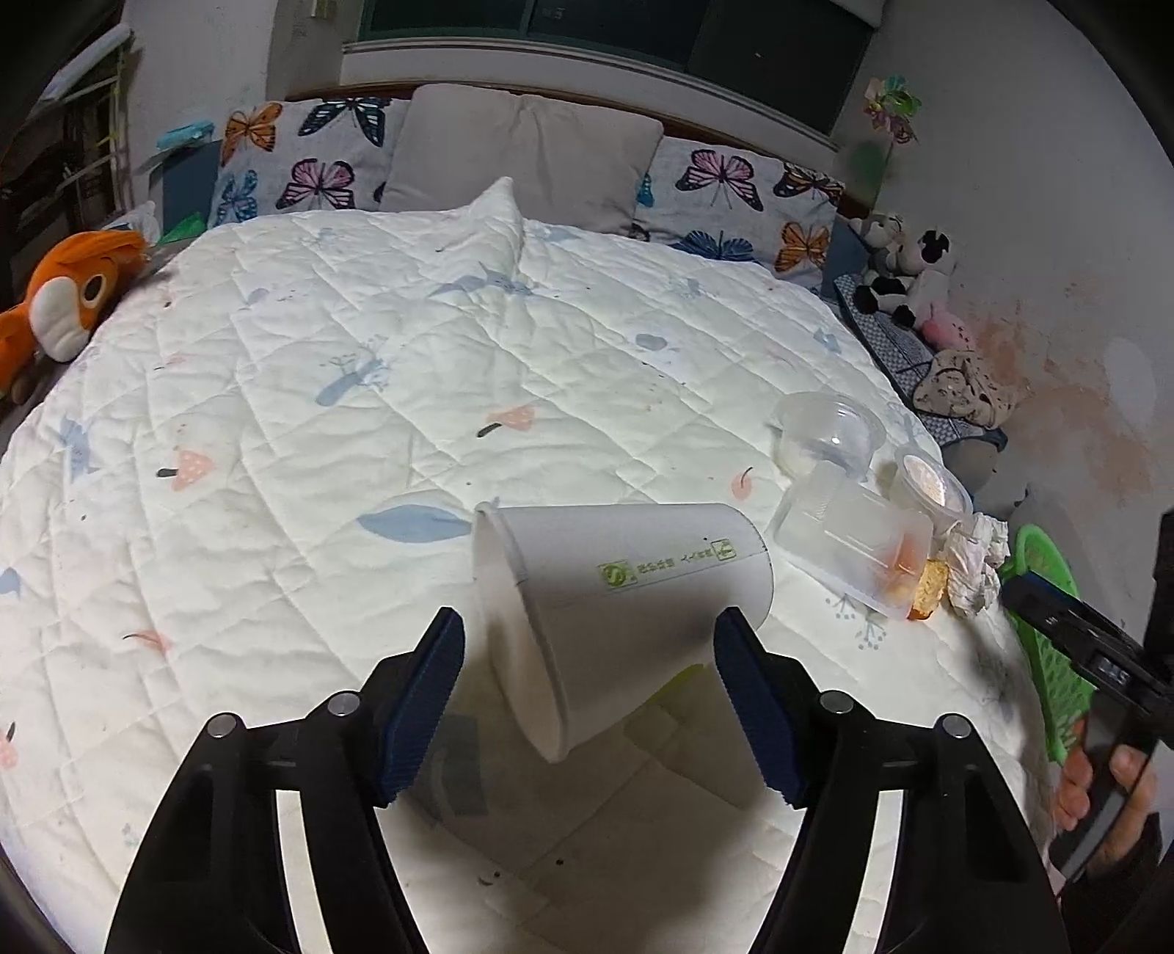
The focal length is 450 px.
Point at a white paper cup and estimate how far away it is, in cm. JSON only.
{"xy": [596, 601], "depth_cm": 10.9}
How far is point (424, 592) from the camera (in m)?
0.160
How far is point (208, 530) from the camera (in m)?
0.149
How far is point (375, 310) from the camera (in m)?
0.255
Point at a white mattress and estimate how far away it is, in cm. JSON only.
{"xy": [254, 574], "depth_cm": 14.5}
